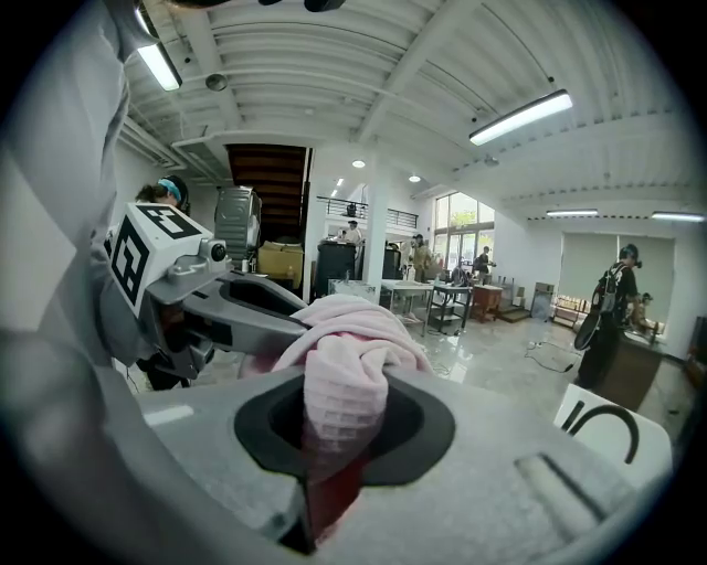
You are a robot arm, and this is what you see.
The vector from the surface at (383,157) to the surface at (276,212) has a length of 2.33 m.
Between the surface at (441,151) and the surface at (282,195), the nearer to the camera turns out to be the surface at (441,151).
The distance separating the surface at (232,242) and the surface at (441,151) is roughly 3.34 m.
